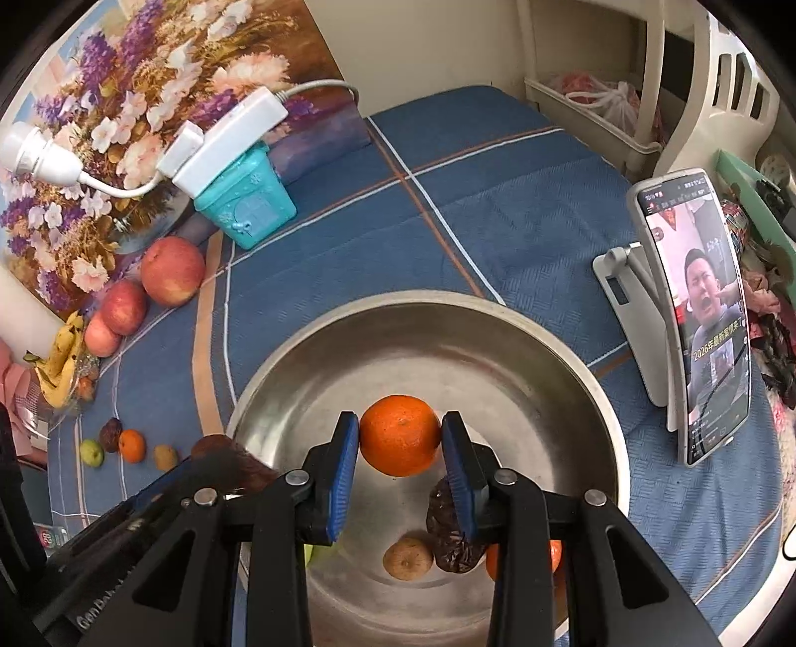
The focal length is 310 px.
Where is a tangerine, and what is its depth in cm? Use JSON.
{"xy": [401, 433], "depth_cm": 11.9}
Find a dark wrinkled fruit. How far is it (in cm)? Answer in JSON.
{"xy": [450, 538], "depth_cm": 12.2}
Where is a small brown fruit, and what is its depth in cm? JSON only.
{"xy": [408, 558], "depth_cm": 12.8}
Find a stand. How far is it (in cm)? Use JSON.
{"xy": [637, 332], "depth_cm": 15.1}
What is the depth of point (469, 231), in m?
0.214
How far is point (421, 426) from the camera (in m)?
0.121
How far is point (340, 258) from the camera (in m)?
0.231
